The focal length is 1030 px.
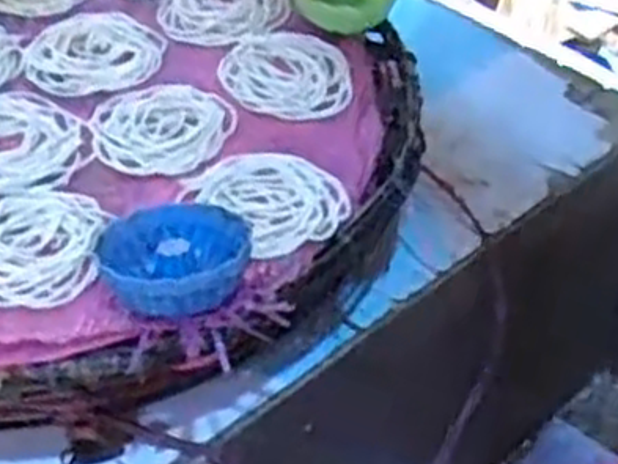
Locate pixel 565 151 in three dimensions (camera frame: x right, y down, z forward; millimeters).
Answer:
(148, -46, 590)

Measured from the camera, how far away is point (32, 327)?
40.3cm

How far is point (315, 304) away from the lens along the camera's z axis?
1.672 feet

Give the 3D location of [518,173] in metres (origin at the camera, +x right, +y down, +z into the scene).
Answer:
(0.117, -0.033, 0.576)

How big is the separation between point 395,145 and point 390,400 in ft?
0.456

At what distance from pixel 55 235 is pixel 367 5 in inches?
8.63

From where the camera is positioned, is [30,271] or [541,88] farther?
[541,88]

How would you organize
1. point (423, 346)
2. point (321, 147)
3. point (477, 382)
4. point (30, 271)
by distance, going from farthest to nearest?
point (477, 382) → point (423, 346) → point (321, 147) → point (30, 271)

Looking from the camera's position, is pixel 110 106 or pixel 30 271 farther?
pixel 110 106

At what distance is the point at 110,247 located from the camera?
1.376 ft

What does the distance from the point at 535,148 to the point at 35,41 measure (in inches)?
11.10

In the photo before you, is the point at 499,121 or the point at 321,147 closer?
the point at 321,147

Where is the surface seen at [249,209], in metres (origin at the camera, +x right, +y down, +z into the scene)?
(-0.026, -0.010, 0.453)

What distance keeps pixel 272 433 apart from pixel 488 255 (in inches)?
6.03

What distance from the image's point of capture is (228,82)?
52.7 cm

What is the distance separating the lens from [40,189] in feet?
1.543

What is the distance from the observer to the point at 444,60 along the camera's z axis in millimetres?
642

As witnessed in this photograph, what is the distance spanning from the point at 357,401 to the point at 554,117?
21.7cm

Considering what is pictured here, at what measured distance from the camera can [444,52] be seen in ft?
2.127

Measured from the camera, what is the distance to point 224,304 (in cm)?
40.9

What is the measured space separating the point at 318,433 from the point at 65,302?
152 mm

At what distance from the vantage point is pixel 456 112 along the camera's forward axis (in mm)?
605

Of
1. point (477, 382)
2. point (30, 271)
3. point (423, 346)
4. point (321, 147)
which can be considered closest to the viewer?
point (30, 271)
